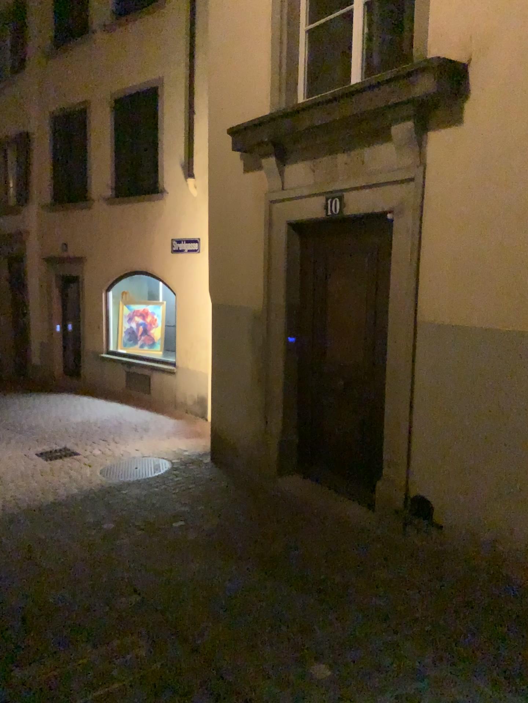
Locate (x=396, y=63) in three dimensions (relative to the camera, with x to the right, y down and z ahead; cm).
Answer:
(92, -195, 407)

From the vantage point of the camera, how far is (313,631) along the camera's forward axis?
293 centimetres

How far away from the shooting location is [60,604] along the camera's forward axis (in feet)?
10.7

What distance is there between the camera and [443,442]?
12.7 ft

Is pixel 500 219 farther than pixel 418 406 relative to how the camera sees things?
No

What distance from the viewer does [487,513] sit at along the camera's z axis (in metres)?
3.62

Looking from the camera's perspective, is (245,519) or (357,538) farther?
(245,519)

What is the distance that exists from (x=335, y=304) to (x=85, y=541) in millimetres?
2611

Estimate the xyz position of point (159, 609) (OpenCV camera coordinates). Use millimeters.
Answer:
(-556, 1432, 3164)

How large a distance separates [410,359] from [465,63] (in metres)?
1.90

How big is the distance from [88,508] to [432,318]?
3033 mm

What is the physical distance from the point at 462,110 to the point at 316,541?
116 inches

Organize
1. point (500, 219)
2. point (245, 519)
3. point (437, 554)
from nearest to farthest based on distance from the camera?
point (500, 219), point (437, 554), point (245, 519)

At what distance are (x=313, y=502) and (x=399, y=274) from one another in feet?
6.52

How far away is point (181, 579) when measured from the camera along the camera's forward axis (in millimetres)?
3510

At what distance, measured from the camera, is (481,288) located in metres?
3.56

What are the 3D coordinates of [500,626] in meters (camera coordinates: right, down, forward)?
(1.19, 1.42, 2.95)

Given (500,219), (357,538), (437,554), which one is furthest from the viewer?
(357,538)

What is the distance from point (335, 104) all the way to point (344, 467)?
2.85m

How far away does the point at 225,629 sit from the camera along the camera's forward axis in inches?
116

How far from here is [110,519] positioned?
450 cm

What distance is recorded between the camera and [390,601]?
3.22 meters

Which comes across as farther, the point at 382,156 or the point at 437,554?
the point at 382,156
